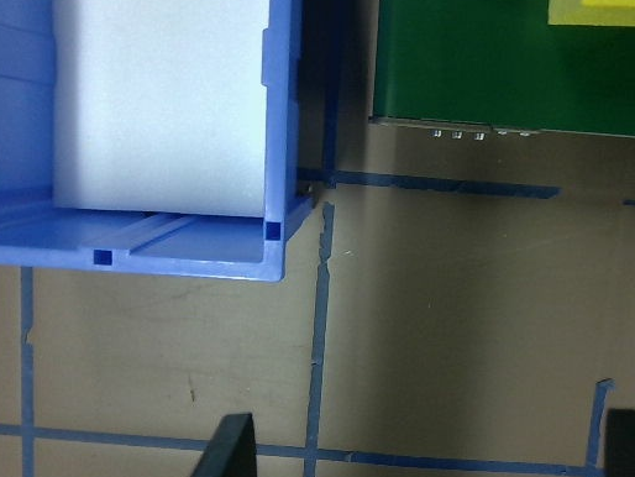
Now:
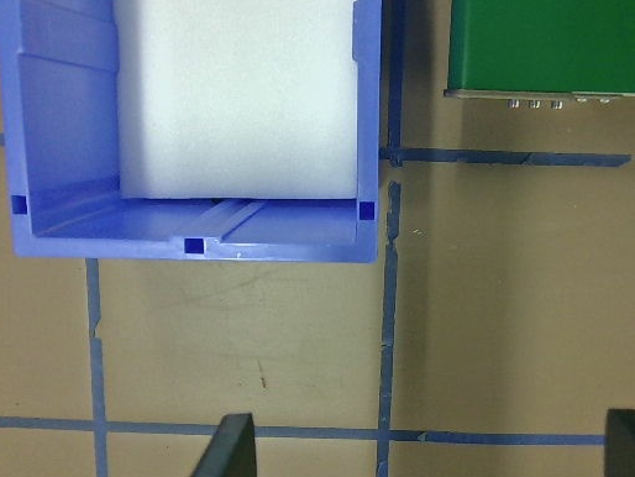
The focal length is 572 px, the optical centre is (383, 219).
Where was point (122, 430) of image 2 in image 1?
[50, 437]
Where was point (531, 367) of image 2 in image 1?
[459, 393]
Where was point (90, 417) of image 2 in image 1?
[19, 422]
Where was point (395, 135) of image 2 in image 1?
[330, 158]
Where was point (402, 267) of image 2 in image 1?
[333, 287]
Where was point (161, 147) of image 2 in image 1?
[94, 160]
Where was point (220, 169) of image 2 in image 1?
[152, 184]
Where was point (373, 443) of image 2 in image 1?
[300, 461]
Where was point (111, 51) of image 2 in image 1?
[48, 64]
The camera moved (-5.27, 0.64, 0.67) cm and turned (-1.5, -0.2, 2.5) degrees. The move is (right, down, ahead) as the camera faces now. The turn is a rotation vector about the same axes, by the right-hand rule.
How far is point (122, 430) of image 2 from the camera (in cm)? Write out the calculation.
In image 1: (50, 437)
Lens distortion: small
Corrected for the turn = (50, 437) rotated by (1.5, 0.2, -2.5) degrees = (65, 434)
Shift in x = 65 - 122 = -57 px
Pixels from centre = 65 - 383 = -318 px
Depth = (focal length * move right - pixels from centre * move ahead) / shift = (572 * (-5.27) - (-318) * 0.67) / (-57) = (-3014.44 - (-213.06)) / (-57) = -2801.38 / (-57) = 49.1 cm
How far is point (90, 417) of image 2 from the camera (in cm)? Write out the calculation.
In image 1: (19, 422)
Lens distortion: small
Corrected for the turn = (19, 422) rotated by (1.5, 0.2, -2.5) degrees = (34, 420)
Shift in x = 34 - 90 = -56 px
Pixels from centre = 34 - 383 = -349 px
Depth = (focal length * move right - pixels from centre * move ahead) / shift = (572 * (-5.27) - (-349) * 0.67) / (-56) = (-3014.44 - (-233.83)) / (-56) = -2780.61 / (-56) = 49.7 cm
